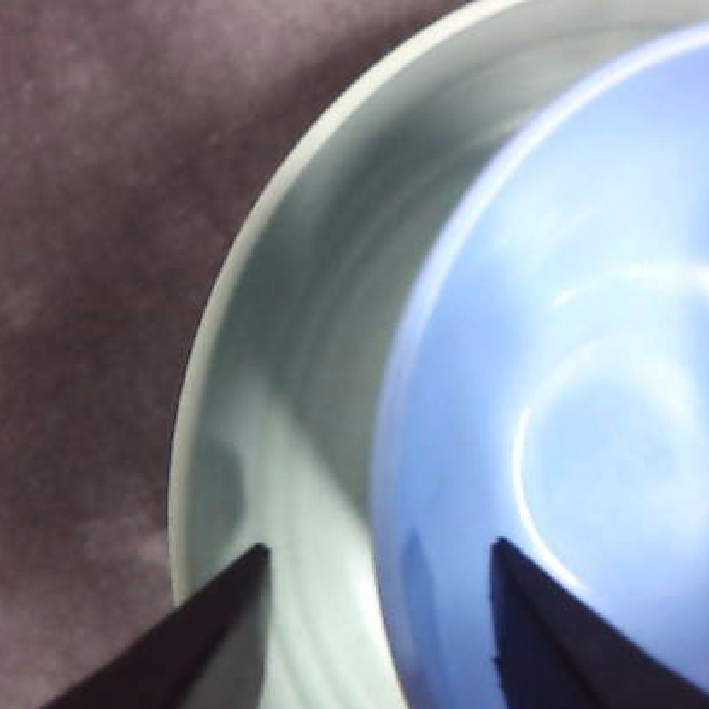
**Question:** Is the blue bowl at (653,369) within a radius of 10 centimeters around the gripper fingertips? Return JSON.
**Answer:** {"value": true}

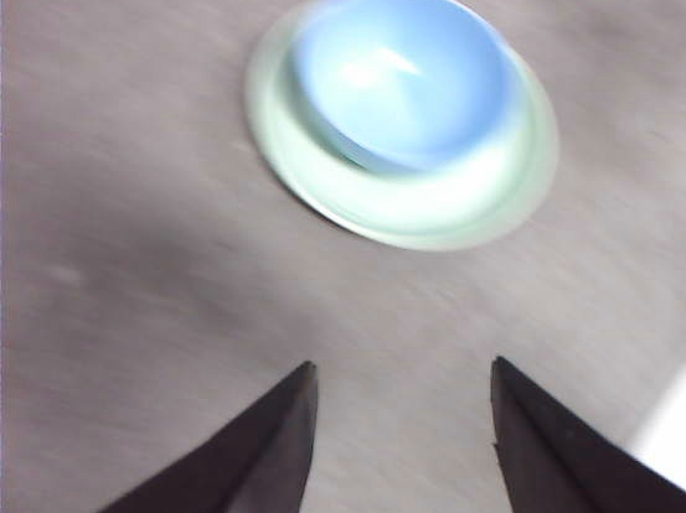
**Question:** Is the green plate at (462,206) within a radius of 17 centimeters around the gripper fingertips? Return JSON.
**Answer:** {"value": false}

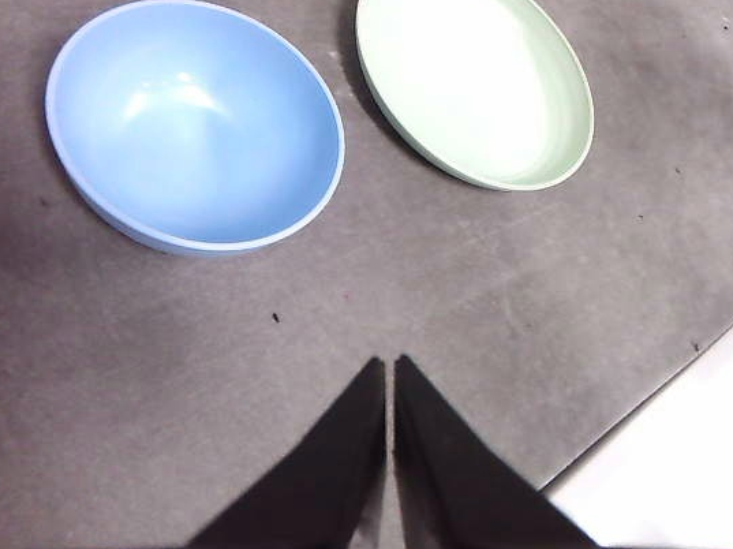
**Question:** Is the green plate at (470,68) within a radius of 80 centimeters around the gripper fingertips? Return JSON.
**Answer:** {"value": true}

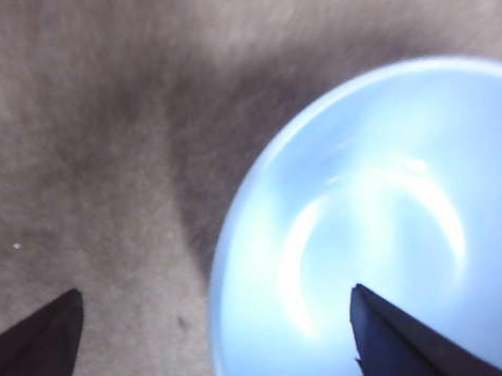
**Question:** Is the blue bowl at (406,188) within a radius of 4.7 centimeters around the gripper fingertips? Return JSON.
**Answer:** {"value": false}

